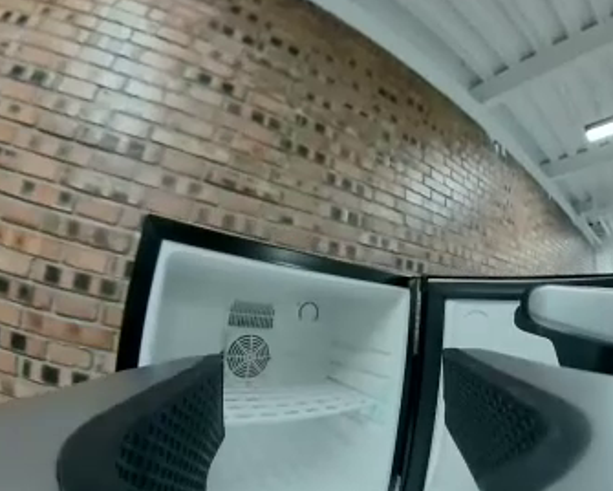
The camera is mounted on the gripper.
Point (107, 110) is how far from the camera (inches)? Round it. 25 in
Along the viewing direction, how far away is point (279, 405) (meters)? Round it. 0.39 m
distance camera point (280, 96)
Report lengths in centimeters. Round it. 91 cm
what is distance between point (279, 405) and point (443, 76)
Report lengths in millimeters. 2001 mm
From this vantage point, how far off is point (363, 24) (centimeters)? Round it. 118 cm
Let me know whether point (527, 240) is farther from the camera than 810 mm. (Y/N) Y
